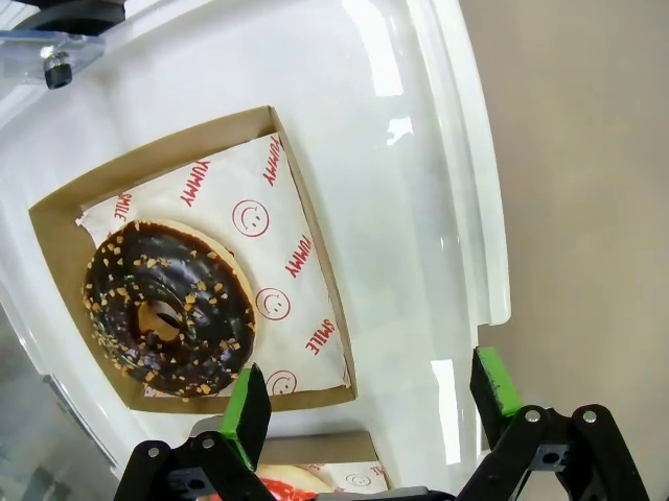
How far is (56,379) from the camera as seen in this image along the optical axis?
0.712ft

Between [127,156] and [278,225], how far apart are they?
7.5 centimetres

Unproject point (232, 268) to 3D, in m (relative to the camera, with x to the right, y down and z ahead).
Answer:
(-0.044, 0.006, 0.161)

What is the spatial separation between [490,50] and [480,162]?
0.184ft

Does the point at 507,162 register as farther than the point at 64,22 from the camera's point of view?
Yes

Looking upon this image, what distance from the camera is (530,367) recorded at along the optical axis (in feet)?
0.636

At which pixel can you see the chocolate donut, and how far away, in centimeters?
(168, 307), 17.0 centimeters

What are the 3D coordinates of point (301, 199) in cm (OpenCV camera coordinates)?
(-1.3, -2.3, 15.5)

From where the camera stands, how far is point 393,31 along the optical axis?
0.427 feet

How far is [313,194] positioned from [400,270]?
53 millimetres

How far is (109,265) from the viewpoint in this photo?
0.502 ft

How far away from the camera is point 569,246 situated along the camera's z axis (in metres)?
0.166

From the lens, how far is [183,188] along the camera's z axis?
16.5 cm

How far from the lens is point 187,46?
0.135m

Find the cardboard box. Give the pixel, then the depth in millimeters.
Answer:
(308, 223), 161 millimeters

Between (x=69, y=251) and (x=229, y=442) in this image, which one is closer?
(x=229, y=442)

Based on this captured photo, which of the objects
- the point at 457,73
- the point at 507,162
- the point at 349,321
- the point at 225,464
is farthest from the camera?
the point at 349,321

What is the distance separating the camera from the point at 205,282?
15.4 centimetres

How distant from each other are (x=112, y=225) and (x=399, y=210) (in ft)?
0.482
